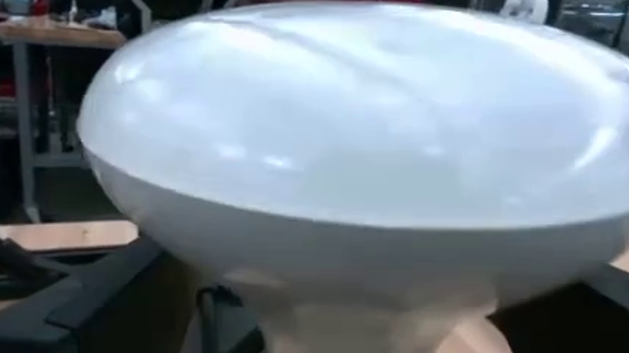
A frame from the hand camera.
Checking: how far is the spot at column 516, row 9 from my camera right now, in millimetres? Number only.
3036
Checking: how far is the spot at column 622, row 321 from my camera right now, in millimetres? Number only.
68
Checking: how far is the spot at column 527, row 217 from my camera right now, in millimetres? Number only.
58
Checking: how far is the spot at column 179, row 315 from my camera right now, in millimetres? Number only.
92
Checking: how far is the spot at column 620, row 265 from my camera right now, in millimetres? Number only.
747
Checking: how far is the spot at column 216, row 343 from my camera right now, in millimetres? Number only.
208
